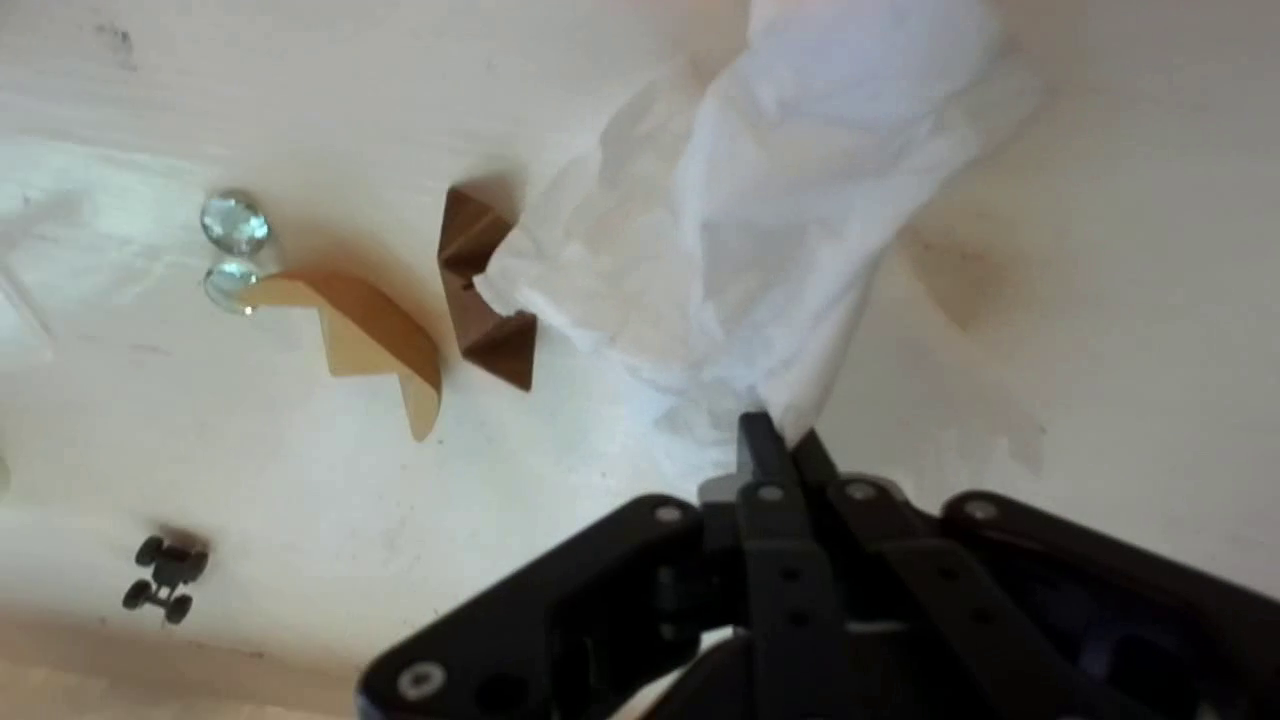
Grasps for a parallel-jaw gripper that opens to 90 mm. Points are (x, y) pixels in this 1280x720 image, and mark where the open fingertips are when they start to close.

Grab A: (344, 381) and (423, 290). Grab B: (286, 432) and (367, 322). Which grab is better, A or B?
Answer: A

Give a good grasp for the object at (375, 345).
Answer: [[318, 380], [432, 277]]

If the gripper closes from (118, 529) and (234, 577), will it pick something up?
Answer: Yes

